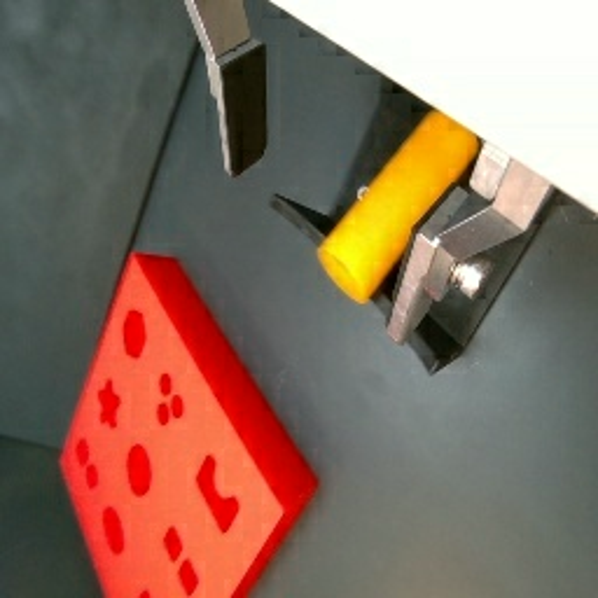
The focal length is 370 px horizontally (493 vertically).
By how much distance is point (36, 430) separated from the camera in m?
0.492

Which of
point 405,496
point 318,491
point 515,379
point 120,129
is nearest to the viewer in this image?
point 515,379

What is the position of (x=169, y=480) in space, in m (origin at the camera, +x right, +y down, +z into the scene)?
(-0.106, 0.116, 0.315)

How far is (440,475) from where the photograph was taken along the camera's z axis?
0.239m

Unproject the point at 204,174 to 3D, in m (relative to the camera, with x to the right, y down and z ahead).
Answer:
(-0.087, -0.096, 0.365)

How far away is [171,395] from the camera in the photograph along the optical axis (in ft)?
1.026

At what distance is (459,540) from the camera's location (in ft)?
0.763

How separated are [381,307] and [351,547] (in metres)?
0.154

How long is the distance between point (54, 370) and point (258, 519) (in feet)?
1.155

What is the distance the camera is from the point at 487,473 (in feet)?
0.735

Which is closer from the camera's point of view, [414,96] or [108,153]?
[414,96]

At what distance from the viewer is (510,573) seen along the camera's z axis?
0.711 feet

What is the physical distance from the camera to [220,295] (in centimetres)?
35.1

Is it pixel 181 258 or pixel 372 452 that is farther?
pixel 181 258

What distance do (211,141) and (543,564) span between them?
0.356 m

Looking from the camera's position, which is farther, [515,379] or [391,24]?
[515,379]

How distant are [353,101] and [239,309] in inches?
6.47

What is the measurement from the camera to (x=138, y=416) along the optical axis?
0.339 meters

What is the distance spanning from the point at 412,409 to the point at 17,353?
469 millimetres

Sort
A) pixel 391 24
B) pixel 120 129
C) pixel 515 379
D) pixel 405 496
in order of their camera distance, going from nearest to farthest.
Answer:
pixel 391 24 → pixel 515 379 → pixel 405 496 → pixel 120 129

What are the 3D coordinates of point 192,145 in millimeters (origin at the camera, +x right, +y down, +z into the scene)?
(-102, -120, 375)

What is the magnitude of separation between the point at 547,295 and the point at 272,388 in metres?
0.205

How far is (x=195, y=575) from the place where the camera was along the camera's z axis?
315 mm
